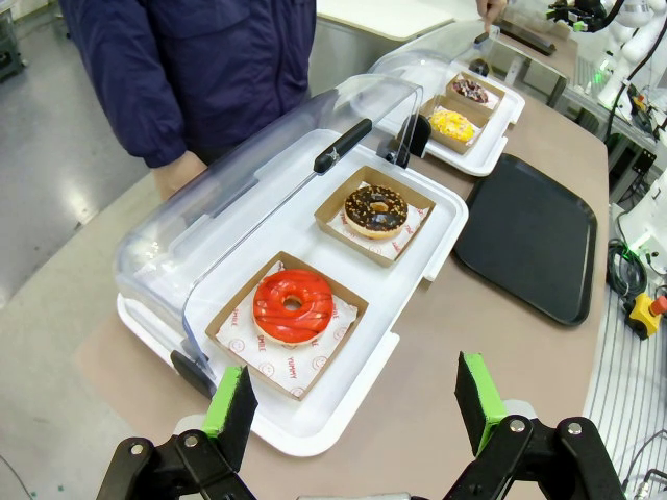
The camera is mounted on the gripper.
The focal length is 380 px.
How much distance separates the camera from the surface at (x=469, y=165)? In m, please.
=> The camera is 0.660 meters from the surface at (x=469, y=165).
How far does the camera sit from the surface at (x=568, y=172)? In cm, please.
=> 75.4 centimeters.
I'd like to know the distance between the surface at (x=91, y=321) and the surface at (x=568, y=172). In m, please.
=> Estimated: 1.571 meters.
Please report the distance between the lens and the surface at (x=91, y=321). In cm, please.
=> 116.8 centimeters.
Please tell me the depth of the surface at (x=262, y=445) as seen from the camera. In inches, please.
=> Depth: 14.5 inches.
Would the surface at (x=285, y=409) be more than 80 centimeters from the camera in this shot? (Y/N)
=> N
